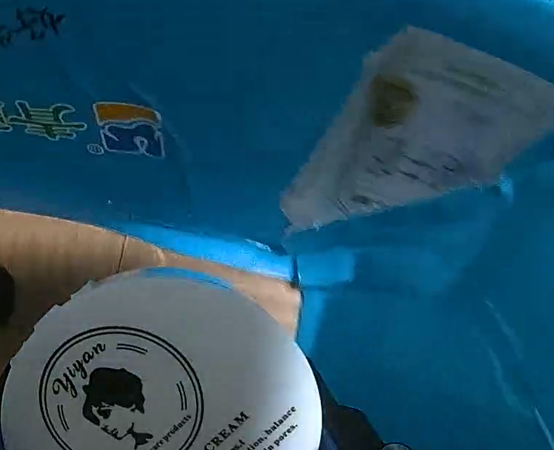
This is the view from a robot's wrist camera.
The surface at (277, 124) sits 3 inches from the camera.
Measured from the camera, the farther of the surface at (359, 281) and the surface at (247, 116) is the surface at (359, 281).
Measured in 3D, the distance from the surface at (359, 281) to the surface at (324, 5) is 3 inches.
The distance from the camera to the surface at (424, 353) is 4 inches.
From the viewpoint of this photo, the surface at (308, 383) is 3 inches away.
